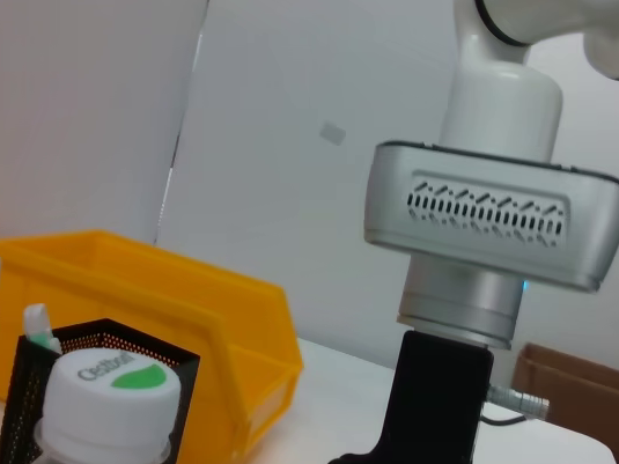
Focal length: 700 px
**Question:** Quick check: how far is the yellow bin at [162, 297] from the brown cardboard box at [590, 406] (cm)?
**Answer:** roughly 228.4 cm

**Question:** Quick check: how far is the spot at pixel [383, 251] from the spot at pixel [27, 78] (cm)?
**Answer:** roughly 46.6 cm

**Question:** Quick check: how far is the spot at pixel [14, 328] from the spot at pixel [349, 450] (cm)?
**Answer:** roughly 28.8 cm

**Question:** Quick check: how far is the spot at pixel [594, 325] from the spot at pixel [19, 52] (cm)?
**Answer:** roughly 254.9 cm

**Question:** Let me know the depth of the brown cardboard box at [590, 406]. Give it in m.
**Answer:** roughly 2.423 m

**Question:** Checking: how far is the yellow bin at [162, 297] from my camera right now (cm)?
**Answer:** roughly 46.8 cm

